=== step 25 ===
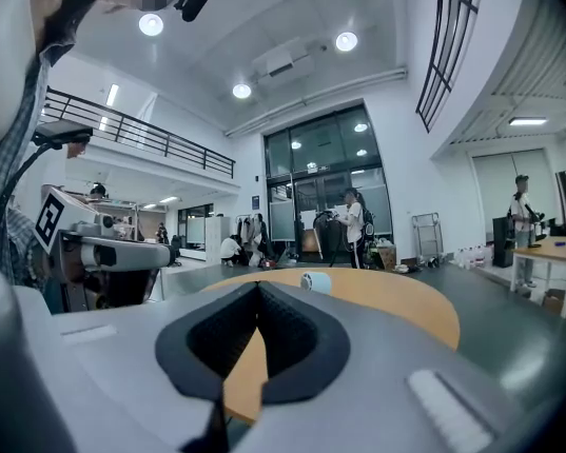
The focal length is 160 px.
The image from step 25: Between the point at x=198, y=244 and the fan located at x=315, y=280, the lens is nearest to the fan located at x=315, y=280.
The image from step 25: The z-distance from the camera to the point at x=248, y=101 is 271 cm.
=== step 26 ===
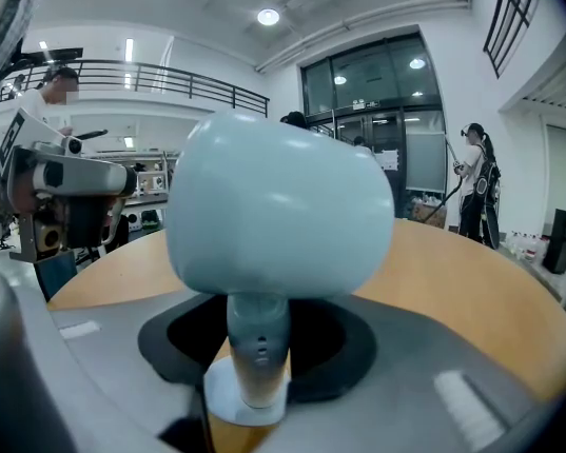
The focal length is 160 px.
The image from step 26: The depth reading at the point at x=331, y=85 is 205 cm.
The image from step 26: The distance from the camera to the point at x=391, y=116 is 180 cm.
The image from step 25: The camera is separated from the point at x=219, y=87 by 218 cm.
